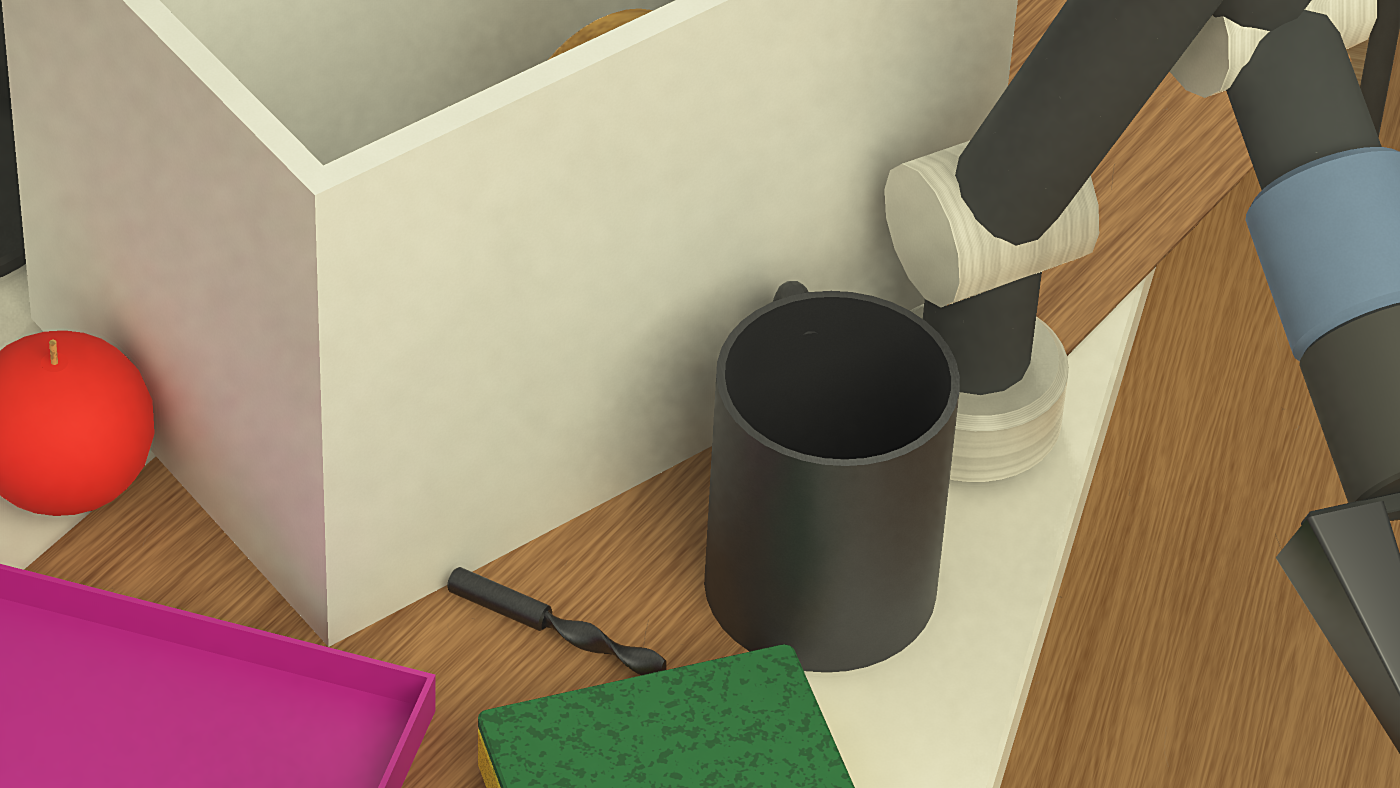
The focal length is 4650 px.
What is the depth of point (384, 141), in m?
1.502
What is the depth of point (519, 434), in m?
1.635
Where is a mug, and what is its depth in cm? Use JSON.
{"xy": [825, 520], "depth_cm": 158.5}
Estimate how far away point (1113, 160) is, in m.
1.832
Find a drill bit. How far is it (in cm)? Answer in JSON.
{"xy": [545, 618], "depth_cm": 164.4}
